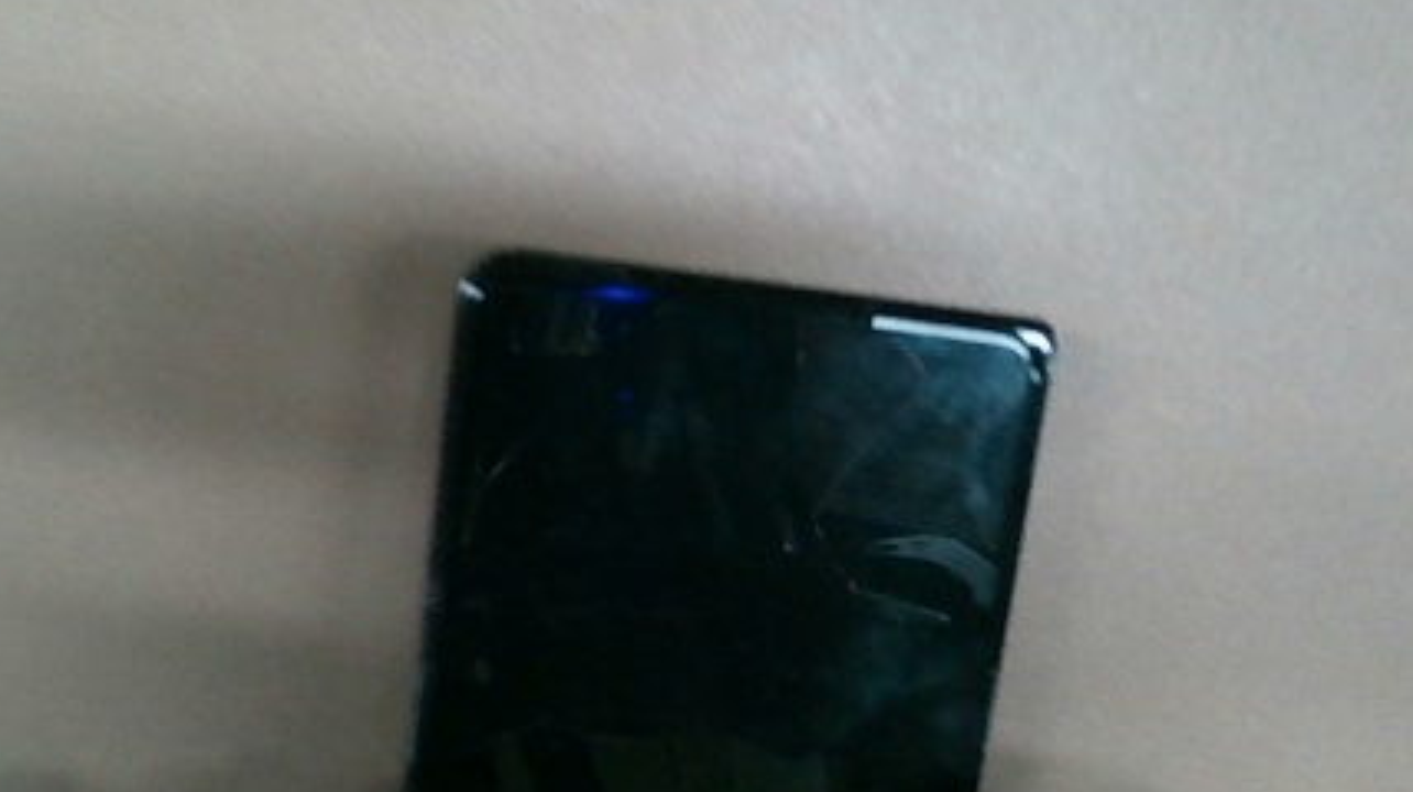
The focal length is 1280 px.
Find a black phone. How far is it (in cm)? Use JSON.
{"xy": [734, 499], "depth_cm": 15.1}
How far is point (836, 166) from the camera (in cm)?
15.9
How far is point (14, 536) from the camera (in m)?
0.162
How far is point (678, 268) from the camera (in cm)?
15.3
